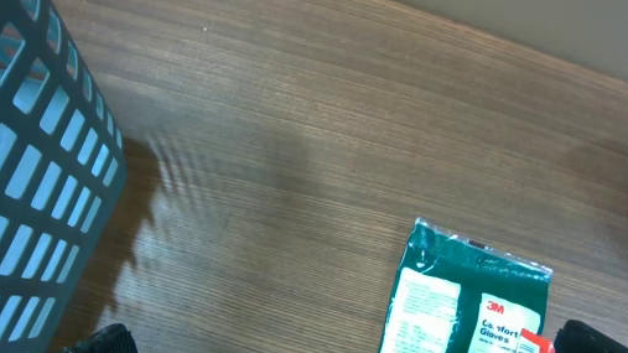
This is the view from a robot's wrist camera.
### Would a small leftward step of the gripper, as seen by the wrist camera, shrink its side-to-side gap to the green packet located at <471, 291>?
No.

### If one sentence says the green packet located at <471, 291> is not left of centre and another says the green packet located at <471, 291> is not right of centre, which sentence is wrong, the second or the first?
The second.

